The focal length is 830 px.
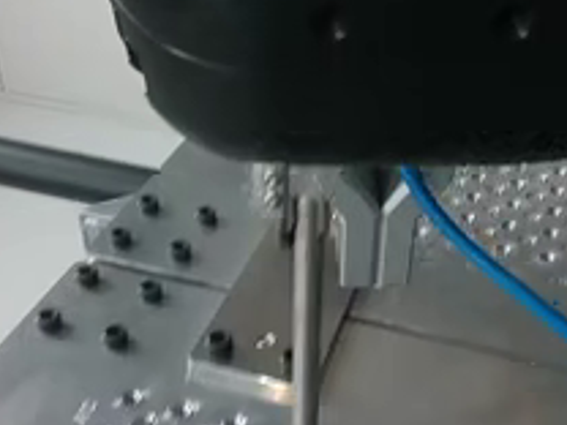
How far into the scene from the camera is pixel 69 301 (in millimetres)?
355

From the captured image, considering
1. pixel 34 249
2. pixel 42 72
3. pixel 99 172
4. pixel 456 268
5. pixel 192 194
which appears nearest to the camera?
pixel 456 268

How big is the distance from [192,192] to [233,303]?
0.318 feet

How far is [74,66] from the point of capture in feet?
6.017

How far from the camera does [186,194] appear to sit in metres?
0.423

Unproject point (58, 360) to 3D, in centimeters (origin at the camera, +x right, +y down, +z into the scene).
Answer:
(-8.8, 5.8, 32.7)

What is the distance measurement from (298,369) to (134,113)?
5.459 feet

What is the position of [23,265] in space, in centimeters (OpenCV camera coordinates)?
(-45.7, 9.3, 147.3)

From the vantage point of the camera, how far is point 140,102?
6.023 ft

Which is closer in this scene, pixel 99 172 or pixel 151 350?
pixel 151 350

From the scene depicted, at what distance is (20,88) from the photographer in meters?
1.918

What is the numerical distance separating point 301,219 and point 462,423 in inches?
4.96

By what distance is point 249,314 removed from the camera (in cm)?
34.0

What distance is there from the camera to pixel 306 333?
0.796ft

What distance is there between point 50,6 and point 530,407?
5.407ft

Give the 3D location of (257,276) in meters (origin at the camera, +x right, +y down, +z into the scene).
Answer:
(-0.011, 0.028, 0.361)

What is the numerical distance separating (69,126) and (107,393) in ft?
5.291

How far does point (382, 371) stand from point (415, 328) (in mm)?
30

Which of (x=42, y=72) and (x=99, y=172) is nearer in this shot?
(x=99, y=172)

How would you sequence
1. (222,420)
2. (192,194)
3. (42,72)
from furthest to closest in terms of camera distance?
(42,72)
(192,194)
(222,420)

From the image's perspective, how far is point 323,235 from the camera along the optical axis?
22.2 cm

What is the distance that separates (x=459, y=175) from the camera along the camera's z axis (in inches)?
17.34
